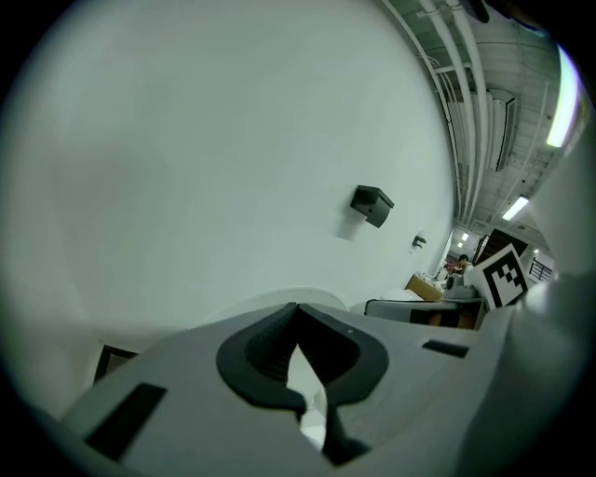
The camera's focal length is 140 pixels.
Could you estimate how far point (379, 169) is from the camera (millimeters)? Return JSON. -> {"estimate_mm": 585}
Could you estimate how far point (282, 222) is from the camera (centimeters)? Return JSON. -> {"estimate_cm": 45.8}
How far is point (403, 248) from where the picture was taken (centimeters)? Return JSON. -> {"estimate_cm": 109.3}
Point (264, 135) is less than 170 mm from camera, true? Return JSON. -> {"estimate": false}
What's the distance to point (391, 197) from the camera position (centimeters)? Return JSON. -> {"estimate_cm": 71.4}
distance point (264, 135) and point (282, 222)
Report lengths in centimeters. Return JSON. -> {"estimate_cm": 26.5}
